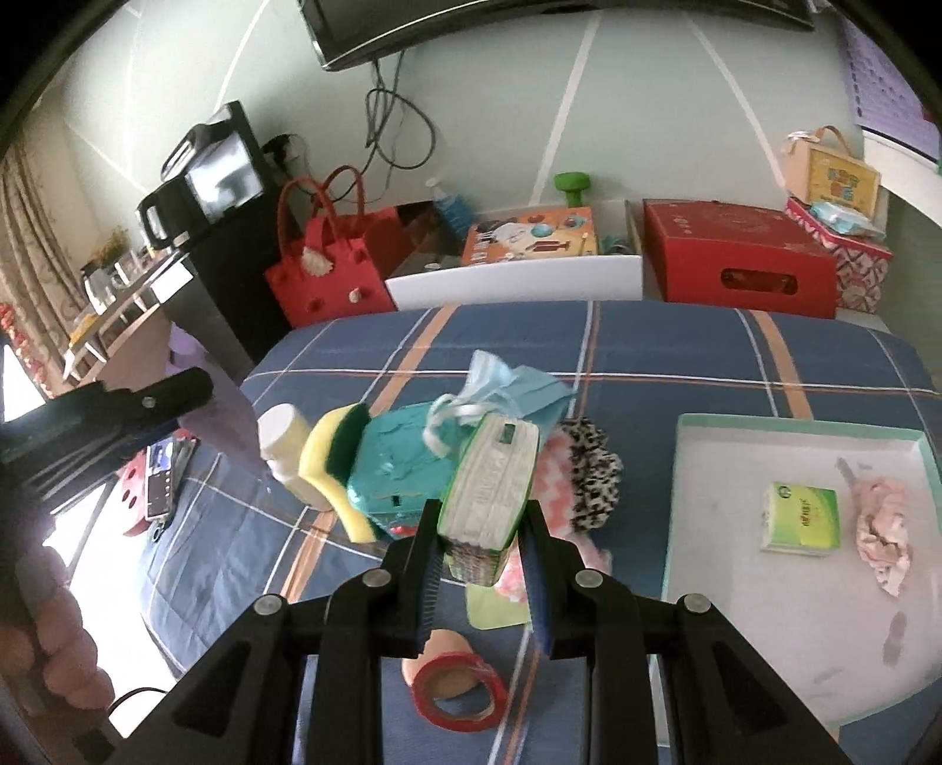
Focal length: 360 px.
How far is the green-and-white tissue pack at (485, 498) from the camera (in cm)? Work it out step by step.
Physical span ≈ 2.2 cm
Opposite edges: (450, 486), (523, 512)
Apparent span = √((523 - 450)² + (512 - 486)²) = 77 px
Distance = focal length × physical span / apparent span = 360 × 2.2 / 77 = 10.3 cm
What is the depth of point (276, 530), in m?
0.309
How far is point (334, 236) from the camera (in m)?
0.541
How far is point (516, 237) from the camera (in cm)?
55.9
